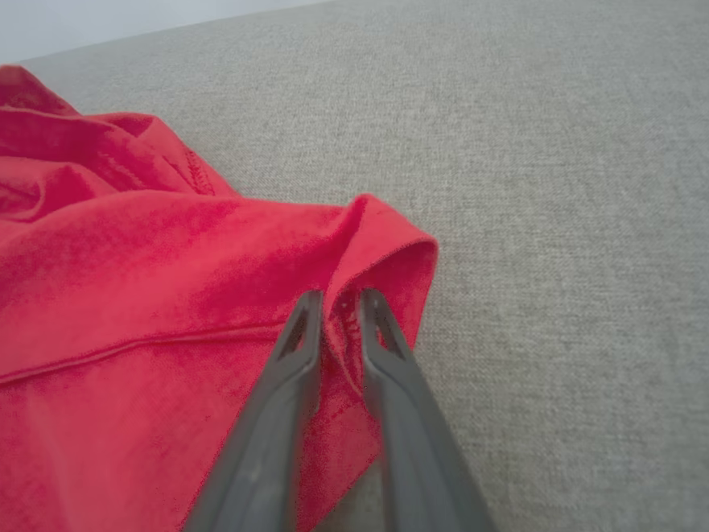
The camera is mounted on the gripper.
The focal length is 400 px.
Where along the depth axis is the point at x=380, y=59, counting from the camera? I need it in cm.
Roughly 20.1 cm.
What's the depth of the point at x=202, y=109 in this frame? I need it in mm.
Roughly 201 mm.
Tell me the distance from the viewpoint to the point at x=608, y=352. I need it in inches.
Roughly 3.8 in.
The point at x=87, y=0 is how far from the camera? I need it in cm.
Roughly 50.7 cm.
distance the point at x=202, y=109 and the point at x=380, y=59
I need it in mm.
Roughly 91 mm.
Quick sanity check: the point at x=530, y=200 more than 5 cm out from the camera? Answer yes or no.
Yes.
